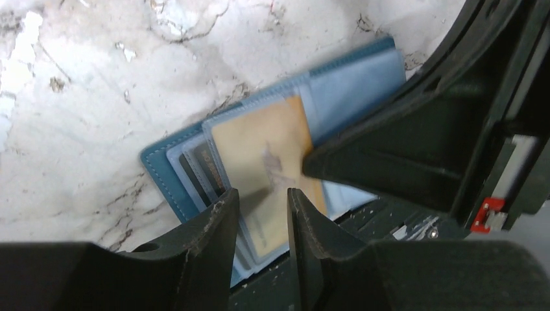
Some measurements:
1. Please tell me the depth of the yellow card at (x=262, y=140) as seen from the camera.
15.6 centimeters
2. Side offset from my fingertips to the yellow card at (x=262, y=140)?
left by 0.1 centimeters
